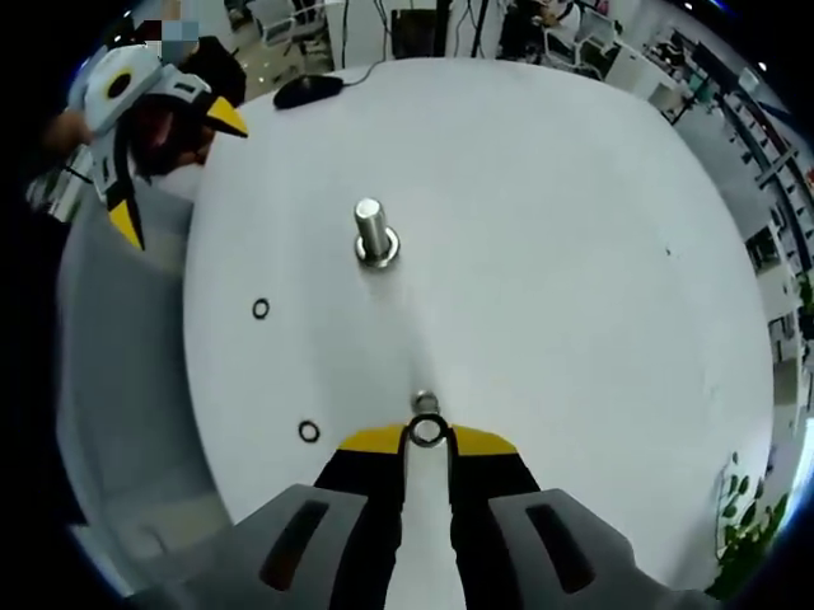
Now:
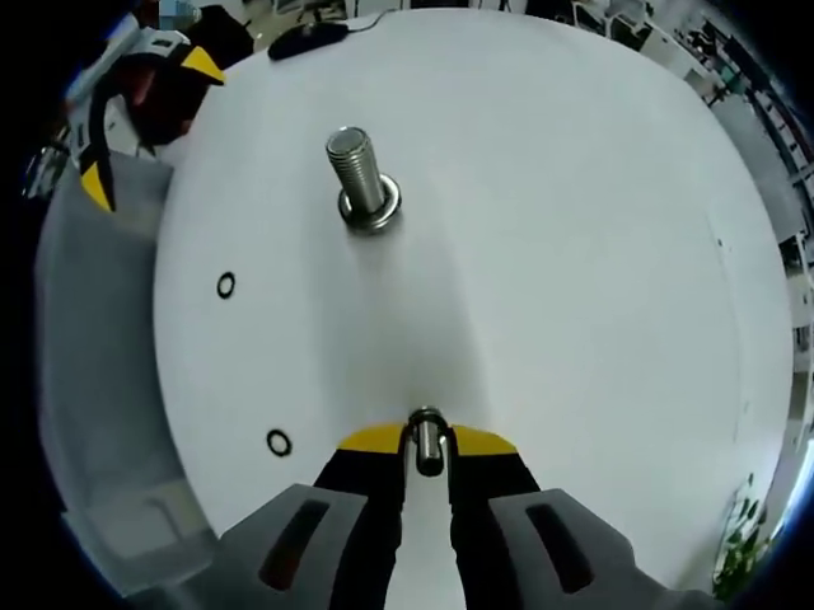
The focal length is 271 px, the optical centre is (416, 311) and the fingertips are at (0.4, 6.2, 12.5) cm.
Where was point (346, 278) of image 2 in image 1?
[360, 304]
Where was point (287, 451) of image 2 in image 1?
[315, 438]
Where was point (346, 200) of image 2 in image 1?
[360, 244]
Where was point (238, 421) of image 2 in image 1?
[271, 417]
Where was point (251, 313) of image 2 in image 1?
[279, 332]
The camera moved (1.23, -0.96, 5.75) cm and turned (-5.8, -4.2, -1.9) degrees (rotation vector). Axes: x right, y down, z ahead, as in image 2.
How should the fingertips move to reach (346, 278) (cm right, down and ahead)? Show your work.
Same point in image 1: (360, 304)
Lens distortion: small
Without the rotation = (360, 304) rotated by (5.8, 4.2, 1.9) degrees = (381, 275)
Shift in x = 381 − 346 = 35 px
Pixels from centre = 381 − 416 = -35 px
Depth = (focal length × move right − pixels from centre × move ahead) ÷ shift = (271 × 1.23 − (-35) × 5.75) ÷ 35 = (333.33 − (-201.25)) ÷ 35 = 534.58 ÷ 35 = 15.3 cm
Right of the camera = (x − centre x) × depth ÷ focal length = (346 − 416) × 15.3 ÷ 271 = -4.0 cm
Down from the camera = (y − centre y) × depth ÷ focal length = (278 − 311) × 15.3 ÷ 271 = -1.9 cm
From the fingertips = (right, down, depth) − fingertips = (-4.0, -1.9, 15.3) − (0.4, 6.2, 12.5) = (-4.4, -8.1, 2.8) cm
Between the fingers? no
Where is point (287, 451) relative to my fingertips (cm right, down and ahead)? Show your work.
Same point in image 1: (315, 438)
Lens distortion: too large to triangulate
Depth ≈ 13.5 cm
Right of the camera ≈ -7.8 cm
Down from the camera ≈ 8.5 cm
From the fingertips = (right, down, depth) − fingertips = (-7.8, 8.5, 13.5) − (0.4, 6.2, 12.5) = (-8.2, 2.3, 1.0) cm
Between the fingers? no
